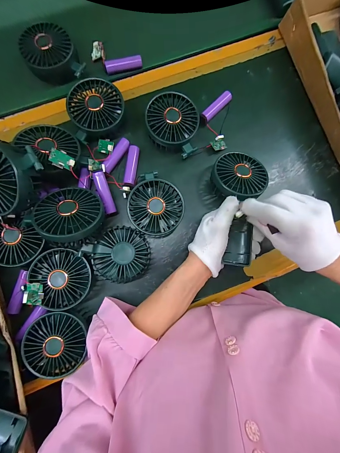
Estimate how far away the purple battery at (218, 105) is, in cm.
37.3
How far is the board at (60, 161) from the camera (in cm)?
28.1
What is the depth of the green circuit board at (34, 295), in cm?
27.6
